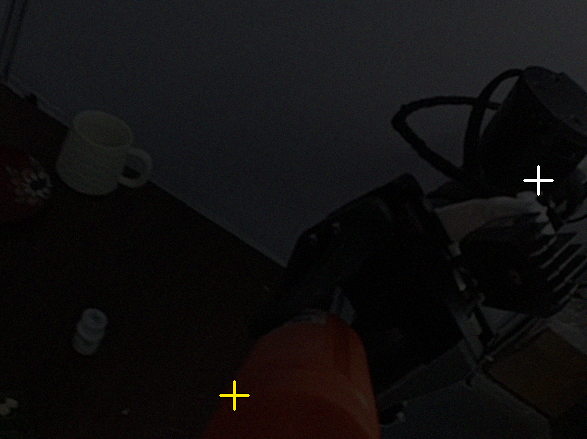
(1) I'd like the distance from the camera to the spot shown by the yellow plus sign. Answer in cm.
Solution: About 12.6 cm.
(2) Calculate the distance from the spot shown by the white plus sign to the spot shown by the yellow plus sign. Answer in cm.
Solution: About 20.8 cm.
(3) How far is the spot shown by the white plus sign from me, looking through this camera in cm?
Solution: About 25.1 cm.
